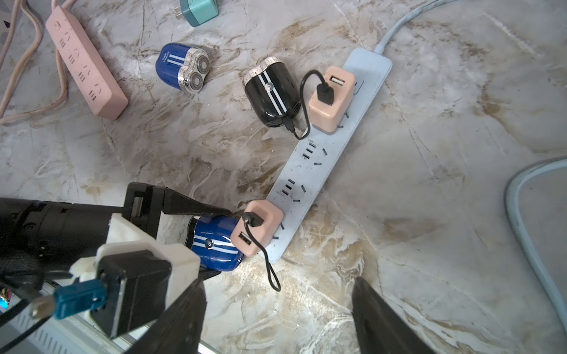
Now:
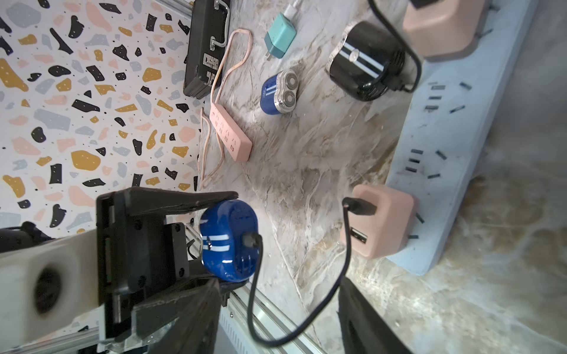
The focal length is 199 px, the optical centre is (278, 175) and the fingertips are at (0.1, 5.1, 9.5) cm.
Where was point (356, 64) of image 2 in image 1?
[269, 95]
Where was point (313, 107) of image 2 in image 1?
[219, 102]
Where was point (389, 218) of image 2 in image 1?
[269, 228]
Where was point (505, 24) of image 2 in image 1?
[348, 128]
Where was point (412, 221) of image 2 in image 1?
[277, 228]
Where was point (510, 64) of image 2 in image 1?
[344, 150]
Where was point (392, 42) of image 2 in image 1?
[296, 94]
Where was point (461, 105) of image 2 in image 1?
[319, 162]
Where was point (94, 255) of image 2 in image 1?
out of view
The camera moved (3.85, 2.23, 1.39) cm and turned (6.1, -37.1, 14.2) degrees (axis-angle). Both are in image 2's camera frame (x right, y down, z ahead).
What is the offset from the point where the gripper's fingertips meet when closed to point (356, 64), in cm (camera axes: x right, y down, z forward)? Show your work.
Match in image 1: (269, 95)
Lens distortion: small
Corrected for the turn = (269, 95) rotated by (-6.1, 37.1, -14.2) degrees = (389, 96)
Shift in x = 389 − 356 = 33 px
Pixels from centre = 389 − 278 = 111 px
Depth = (focal length × move right − pixels from centre × move ahead) ÷ shift = (199 × 3.85 − 111 × 1.39) ÷ 33 = (766.15 − 154.29) ÷ 33 = 611.86 ÷ 33 = 18.5 cm
Right of the camera ≈ 7.2 cm
Down from the camera ≈ -9.7 cm
Offset = (right, down, depth) − fingertips = (7.2, -9.7, 18.5) − (0.1, 5.1, 9.5) = (7.1, -14.8, 9.0) cm
Is that point where the fingertips would close? no
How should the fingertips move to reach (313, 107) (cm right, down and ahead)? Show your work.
Match in image 1: (219, 102)
Lens distortion: small
Corrected for the turn = (219, 102) rotated by (-6.1, 37.1, -14.2) degrees = (338, 126)
Shift in x = 338 − 313 = 25 px
Pixels from centre = 338 − 278 = 60 px
Depth = (focal length × move right − pixels from centre × move ahead) ÷ shift = (199 × 3.85 − 60 × 1.39) ÷ 25 = (766.15 − 83.4) ÷ 25 = 682.75 ÷ 25 = 27.3 cm
Right of the camera ≈ 4.7 cm
Down from the camera ≈ -8.7 cm
Offset = (right, down, depth) − fingertips = (4.7, -8.7, 27.3) − (0.1, 5.1, 9.5) = (4.6, -13.8, 17.8) cm
Is that point where the fingertips would close? no
